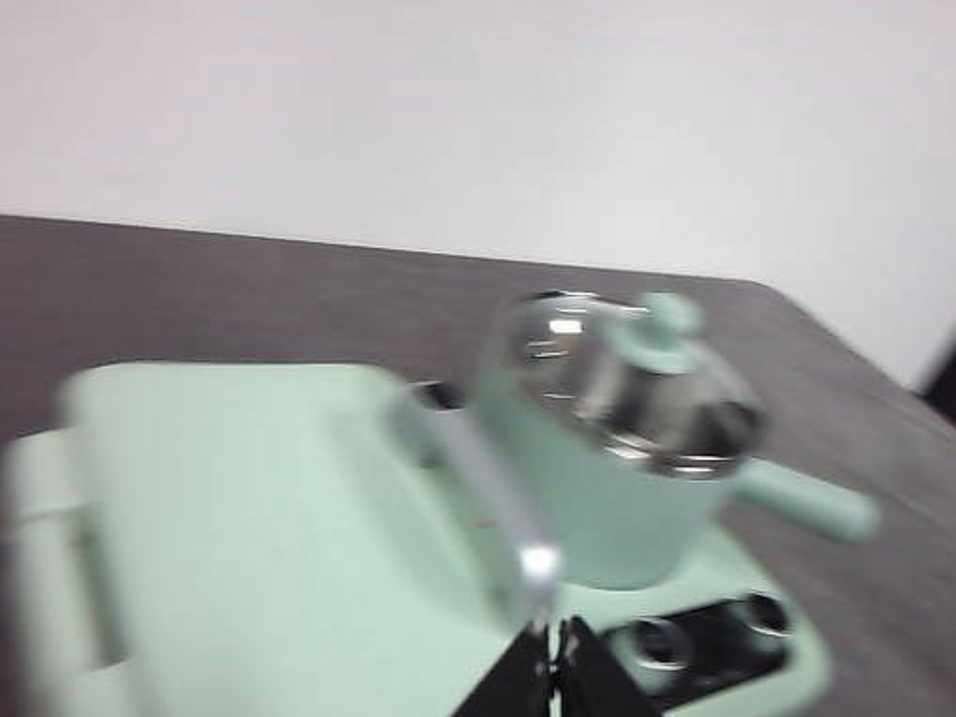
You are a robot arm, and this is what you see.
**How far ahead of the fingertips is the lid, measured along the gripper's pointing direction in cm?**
Roughly 32.0 cm

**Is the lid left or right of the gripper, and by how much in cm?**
Right by 3.8 cm

